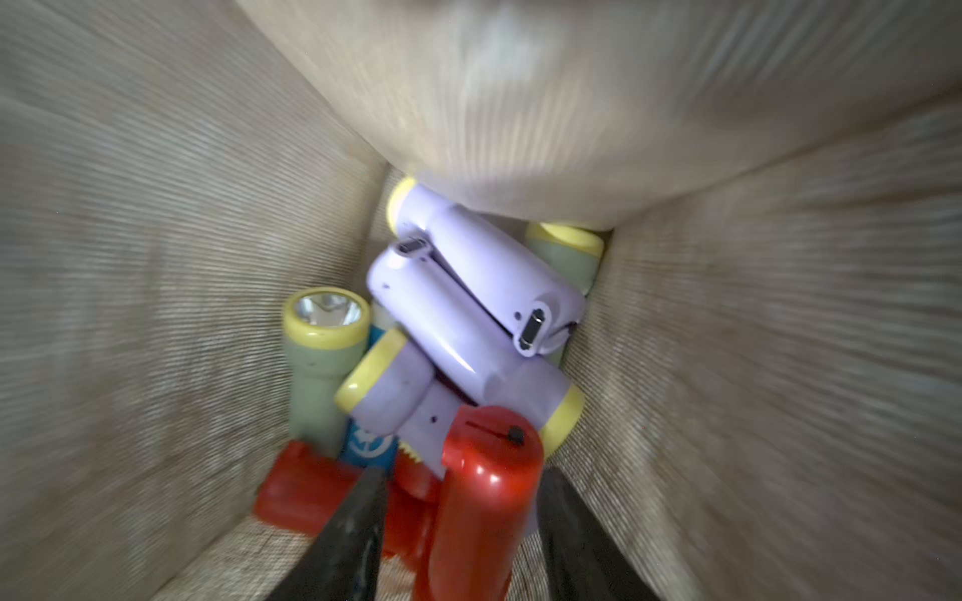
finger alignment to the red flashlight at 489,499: right by 0.7 cm, down by 2.1 cm
